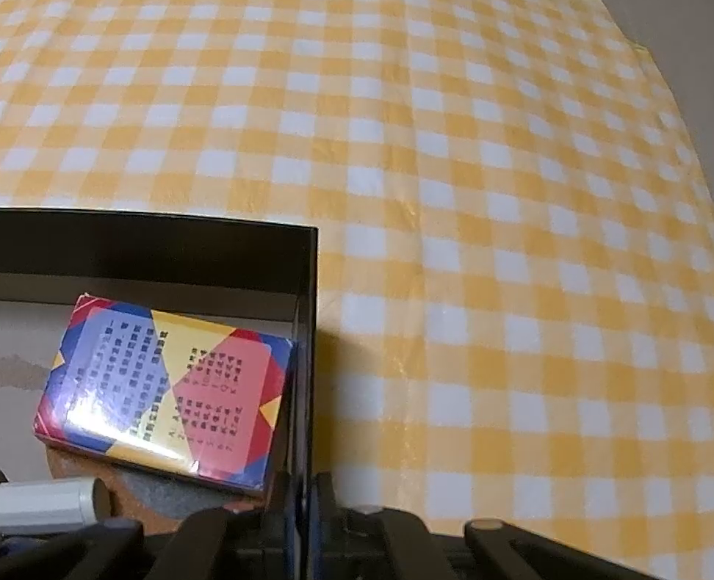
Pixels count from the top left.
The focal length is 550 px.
Check which of point 466,10 and the yellow checked cloth located at 295,60 is farther from the camera.
Point 466,10
Check which of point 419,98 and point 430,443 is farther from the camera.
Point 419,98
Check which of point 363,365 and point 593,153 is farther from the camera.
Point 593,153
In three-dimensional space, how far apart are point 374,257 and the yellow checked cloth located at 295,60? I need it in centimeters. Don't use digits.
Sixteen centimetres
What is the depth value of point 374,257? I need it in centimeters. Don't use digits.
Twenty-seven centimetres
